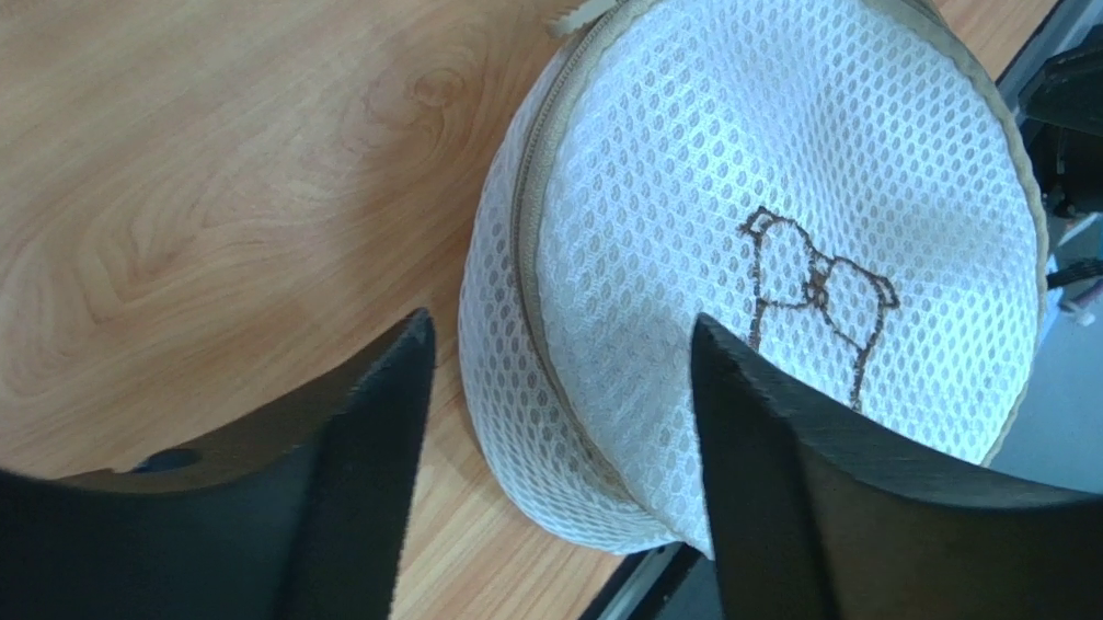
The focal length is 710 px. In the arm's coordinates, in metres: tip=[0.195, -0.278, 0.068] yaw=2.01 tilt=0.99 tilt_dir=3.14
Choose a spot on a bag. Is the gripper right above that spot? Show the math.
Bag: at (759, 172)
Where the gripper would land: (559, 331)
Error right in the picture ≈ 0.052 m
Error up in the picture ≈ 0.035 m
Picture right, in the arm's axes = (cos(yaw), sin(yaw)) = (cos(2.01), sin(2.01)) = (-0.425, 0.905)
Picture up, in the arm's axes = (-sin(yaw), cos(yaw)) = (-0.905, -0.425)
Move = error right × picture right + error up × picture up = 0.052 × (-0.425, 0.905) + 0.035 × (-0.905, -0.425) = (-0.054, 0.032) m
Goal = tip + move = (0.195, -0.278) + (-0.054, 0.032) = (0.141, -0.246) m
Length of the move = √((-0.054)² + 0.032²) = 0.063 m
Lined up (within 0.02 m)? 0.063 ≥ 0.02, so no
